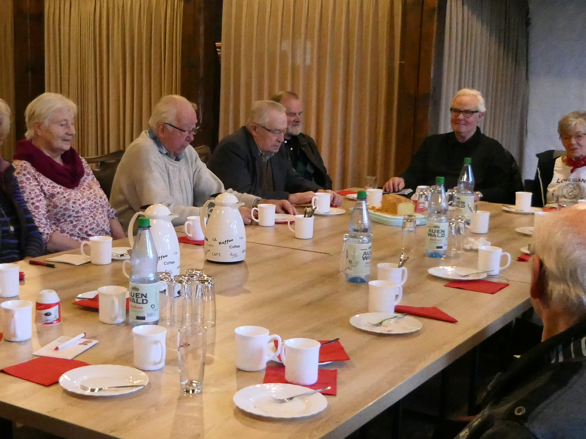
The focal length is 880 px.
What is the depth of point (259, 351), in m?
2.016
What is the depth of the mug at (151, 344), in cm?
202.1
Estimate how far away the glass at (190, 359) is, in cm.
194.0
